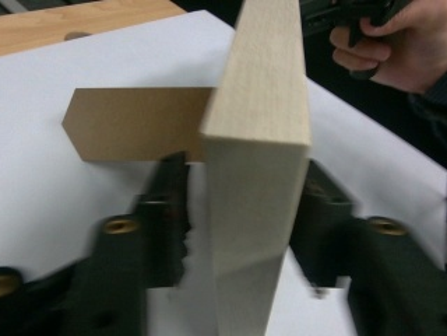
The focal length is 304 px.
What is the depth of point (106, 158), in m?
0.252
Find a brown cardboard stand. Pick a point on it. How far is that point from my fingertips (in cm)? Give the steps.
Where the fingertips would meet: pixel (232, 187), depth: about 11.4 cm
Brown cardboard stand: pixel (134, 122), depth: about 23.2 cm
Ahead = object depth - fingertip depth = 23.2 - 11.4 = 11.8 cm
Right of the fingertips: about -6.5 cm
Down from the fingertips: about -4.2 cm
Total distance = sqrt(ahead^2 + right^2 + down^2) = sqrt(11.8^2 + (-6.5)^2 + (-4.2)^2) = 14.1 cm
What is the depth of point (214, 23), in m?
0.547
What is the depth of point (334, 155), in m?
0.400
